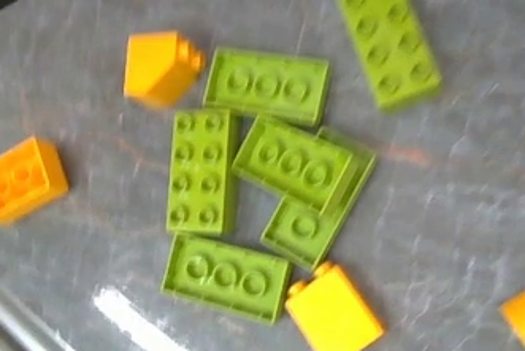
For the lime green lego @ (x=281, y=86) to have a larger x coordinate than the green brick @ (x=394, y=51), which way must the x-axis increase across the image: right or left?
left

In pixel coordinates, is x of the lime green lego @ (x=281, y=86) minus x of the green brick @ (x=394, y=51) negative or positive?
negative

